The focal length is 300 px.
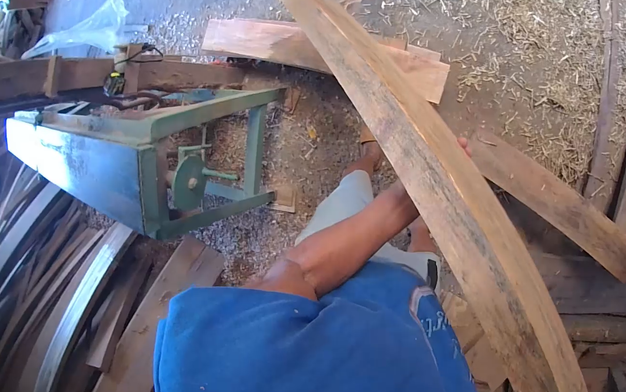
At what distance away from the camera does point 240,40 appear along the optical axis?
1044mm

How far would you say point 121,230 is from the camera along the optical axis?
5.021ft

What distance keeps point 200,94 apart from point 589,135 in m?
1.671

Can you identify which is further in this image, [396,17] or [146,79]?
[396,17]

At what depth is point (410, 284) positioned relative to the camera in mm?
374

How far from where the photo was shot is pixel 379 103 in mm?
362

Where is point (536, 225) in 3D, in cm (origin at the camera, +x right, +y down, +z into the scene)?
(100.6, 13.8, 106.7)

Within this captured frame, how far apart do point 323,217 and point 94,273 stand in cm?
145.4

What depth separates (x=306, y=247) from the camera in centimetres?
38.5

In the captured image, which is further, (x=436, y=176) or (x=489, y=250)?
(x=436, y=176)

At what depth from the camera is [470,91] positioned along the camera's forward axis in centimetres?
97.8

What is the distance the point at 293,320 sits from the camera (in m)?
0.192

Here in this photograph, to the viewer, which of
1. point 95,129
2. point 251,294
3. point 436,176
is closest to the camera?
point 251,294

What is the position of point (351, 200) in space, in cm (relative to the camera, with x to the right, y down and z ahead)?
(8.8, 1.0, 68.1)

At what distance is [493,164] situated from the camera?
93.5cm

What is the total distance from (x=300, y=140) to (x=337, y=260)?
94.7cm

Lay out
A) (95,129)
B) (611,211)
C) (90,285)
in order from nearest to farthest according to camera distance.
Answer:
(95,129)
(611,211)
(90,285)

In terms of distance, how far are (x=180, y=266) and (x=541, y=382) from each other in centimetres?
161.6

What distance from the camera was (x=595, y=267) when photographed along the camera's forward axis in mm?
927

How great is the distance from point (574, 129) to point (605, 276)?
2.674ft

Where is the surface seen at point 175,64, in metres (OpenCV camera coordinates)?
(-0.472, -0.432, 0.850)

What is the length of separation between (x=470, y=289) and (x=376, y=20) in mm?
1085

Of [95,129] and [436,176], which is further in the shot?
[95,129]
